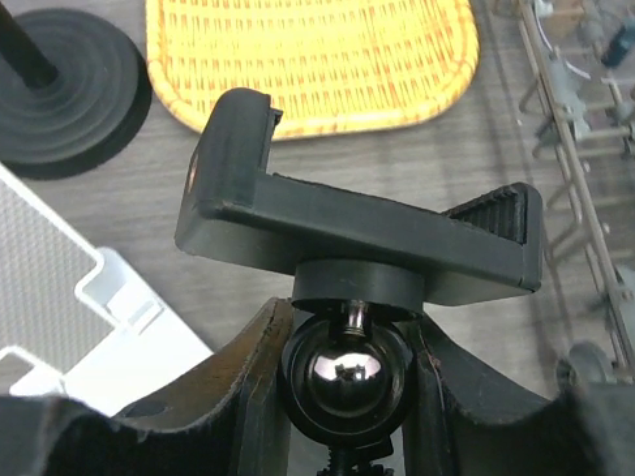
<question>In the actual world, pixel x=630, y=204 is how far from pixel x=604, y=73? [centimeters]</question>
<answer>I'd say 7.6 centimeters.</answer>
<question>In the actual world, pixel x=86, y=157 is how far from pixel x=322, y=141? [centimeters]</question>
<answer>I'd say 13.5 centimeters.</answer>
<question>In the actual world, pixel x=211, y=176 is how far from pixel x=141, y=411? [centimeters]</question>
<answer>I'd say 3.7 centimeters.</answer>
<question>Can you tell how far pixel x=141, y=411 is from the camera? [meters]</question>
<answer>It's about 0.072 meters away.</answer>
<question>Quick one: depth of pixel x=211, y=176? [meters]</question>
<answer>Its depth is about 0.084 meters.</answer>
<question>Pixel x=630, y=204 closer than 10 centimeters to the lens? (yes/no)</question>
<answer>no</answer>
